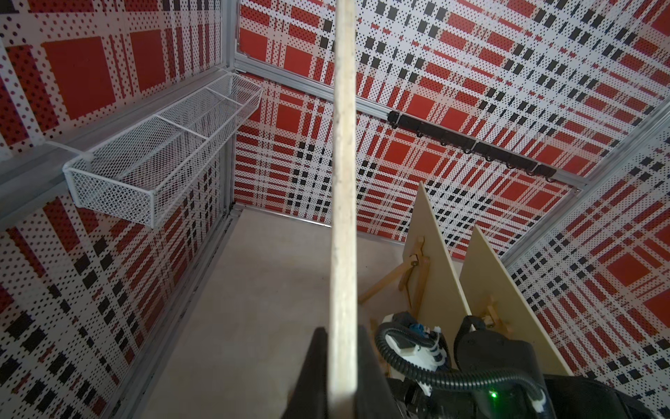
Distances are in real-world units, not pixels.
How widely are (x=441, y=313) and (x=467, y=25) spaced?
628 mm

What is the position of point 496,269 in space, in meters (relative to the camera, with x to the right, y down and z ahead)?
(0.362, 0.134, 0.541)

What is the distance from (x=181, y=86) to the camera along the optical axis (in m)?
0.42

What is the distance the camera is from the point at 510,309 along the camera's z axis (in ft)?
1.65

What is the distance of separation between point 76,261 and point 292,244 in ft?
1.75

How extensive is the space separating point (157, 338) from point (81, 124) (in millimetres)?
475

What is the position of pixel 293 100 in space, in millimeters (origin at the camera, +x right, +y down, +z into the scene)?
(-128, -285, 674)

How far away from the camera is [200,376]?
482 millimetres

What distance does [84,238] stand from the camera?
0.31 m

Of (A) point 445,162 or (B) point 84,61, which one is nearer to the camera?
(B) point 84,61

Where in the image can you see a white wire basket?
[163,153]

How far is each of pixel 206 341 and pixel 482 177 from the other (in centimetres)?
94.7

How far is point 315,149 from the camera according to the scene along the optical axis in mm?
771

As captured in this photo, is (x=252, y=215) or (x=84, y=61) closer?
(x=84, y=61)

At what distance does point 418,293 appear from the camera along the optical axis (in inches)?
23.70

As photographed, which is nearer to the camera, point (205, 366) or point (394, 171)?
point (205, 366)

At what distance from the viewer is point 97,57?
0.27 metres

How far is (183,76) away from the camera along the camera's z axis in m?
0.44
